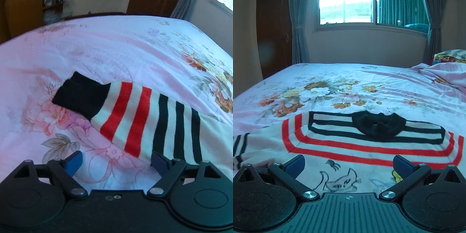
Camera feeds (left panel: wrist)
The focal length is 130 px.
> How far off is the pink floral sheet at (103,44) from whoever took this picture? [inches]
It's about 10.4 inches away.
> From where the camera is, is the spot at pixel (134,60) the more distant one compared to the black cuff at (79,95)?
yes
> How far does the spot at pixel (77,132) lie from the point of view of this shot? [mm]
It's 156 millimetres away.
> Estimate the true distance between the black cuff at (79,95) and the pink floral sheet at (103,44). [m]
About 0.153 metres apart.
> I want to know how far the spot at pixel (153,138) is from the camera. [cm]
17.1 centimetres from the camera.
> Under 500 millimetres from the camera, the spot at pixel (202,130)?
yes
